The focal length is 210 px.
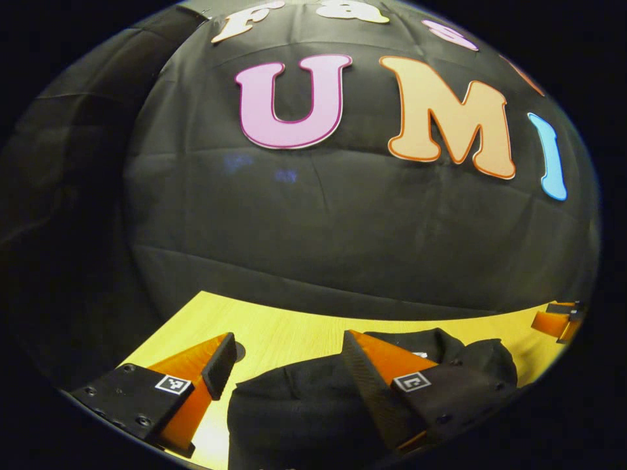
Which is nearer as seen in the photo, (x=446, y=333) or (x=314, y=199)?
(x=446, y=333)

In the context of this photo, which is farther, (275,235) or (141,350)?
(275,235)

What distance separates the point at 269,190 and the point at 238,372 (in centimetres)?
38.6

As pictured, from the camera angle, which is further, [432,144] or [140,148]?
[140,148]

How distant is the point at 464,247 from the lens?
388 mm

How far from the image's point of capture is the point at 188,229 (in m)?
0.488

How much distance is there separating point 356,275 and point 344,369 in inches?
10.35

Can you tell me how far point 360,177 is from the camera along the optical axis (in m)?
0.379

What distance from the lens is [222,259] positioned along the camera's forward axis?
1.632ft

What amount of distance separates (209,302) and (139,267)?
45.2 cm

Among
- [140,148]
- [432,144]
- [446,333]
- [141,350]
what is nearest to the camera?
[141,350]

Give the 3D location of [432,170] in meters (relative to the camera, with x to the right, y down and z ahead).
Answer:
(0.238, -0.144, 0.340)

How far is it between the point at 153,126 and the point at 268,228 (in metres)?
0.549

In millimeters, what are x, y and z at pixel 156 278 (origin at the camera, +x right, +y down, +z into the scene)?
(-529, 169, 539)

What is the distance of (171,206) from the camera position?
47.6cm

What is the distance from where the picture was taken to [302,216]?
429 mm

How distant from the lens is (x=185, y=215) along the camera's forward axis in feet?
1.573

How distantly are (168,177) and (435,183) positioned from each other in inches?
26.00

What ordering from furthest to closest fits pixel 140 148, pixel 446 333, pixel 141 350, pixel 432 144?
pixel 140 148, pixel 432 144, pixel 446 333, pixel 141 350

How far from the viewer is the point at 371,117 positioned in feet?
1.094

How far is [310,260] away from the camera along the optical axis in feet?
1.503

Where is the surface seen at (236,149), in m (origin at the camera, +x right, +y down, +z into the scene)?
(-0.173, -0.229, 0.418)

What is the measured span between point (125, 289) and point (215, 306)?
18.53 inches
